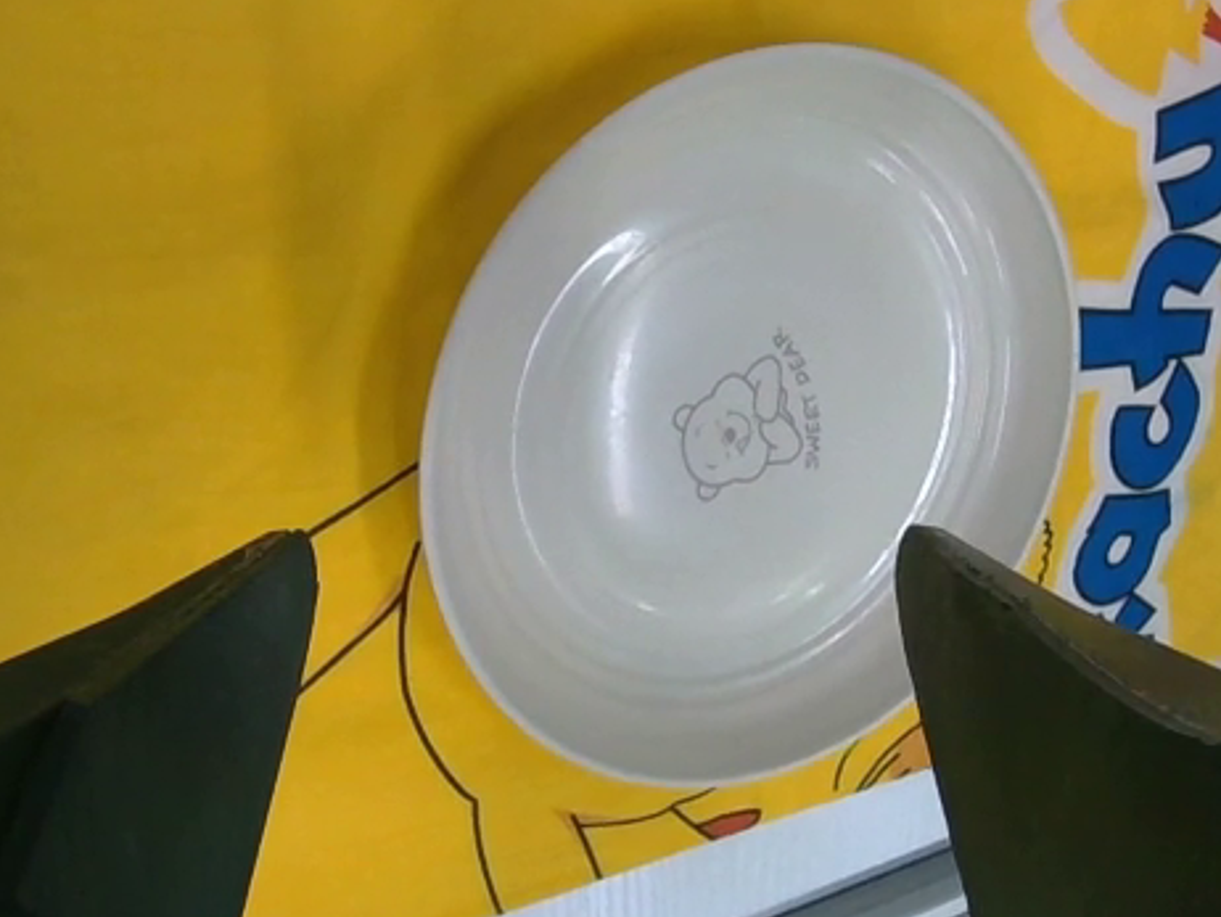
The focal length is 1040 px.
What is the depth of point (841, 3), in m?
0.266
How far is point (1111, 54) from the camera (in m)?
0.308
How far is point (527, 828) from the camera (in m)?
0.301
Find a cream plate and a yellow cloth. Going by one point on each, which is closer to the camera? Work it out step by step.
Cream plate: pixel (759, 336), depth ≈ 28.1 cm
Yellow cloth: pixel (154, 99), depth ≈ 20.9 cm
Depths: 20.9 < 28.1
Closer: yellow cloth
